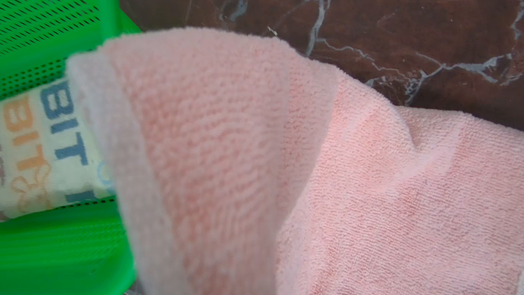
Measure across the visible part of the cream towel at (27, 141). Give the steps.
Actual size ≈ 12.8 cm
Edges: (17, 95), (43, 211)
Size in pixels = √((43 - 17)² + (211 - 95)²) = 119 px
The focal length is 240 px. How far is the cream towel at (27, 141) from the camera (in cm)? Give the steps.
Distance from the camera = focal length × actual size / size in pixels = 240 × 12.8 / 119 = 25.8 cm
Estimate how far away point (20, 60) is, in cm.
30.5
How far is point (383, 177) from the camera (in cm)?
18.4
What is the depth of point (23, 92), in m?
0.308
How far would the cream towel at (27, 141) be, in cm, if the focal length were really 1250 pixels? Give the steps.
Distance from the camera = focal length × actual size / size in pixels = 1250 × 12.8 / 119 = 134.5 cm
